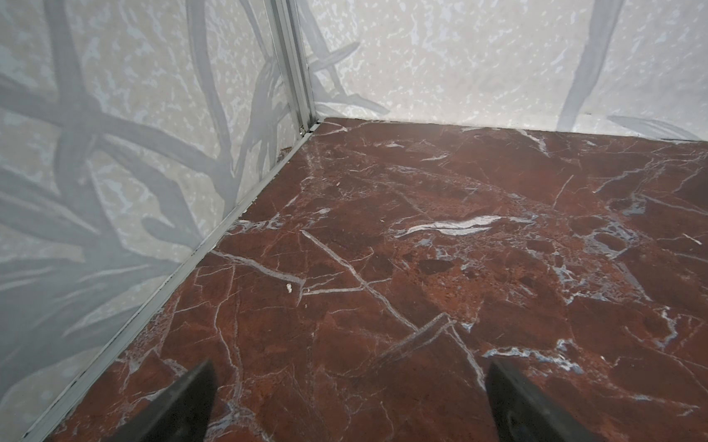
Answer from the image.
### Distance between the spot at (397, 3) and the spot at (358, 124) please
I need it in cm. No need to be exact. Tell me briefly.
Looks like 15 cm.

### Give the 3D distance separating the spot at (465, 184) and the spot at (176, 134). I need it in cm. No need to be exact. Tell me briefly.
Approximately 32 cm.

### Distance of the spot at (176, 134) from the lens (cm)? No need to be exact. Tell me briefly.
About 30 cm from the camera.

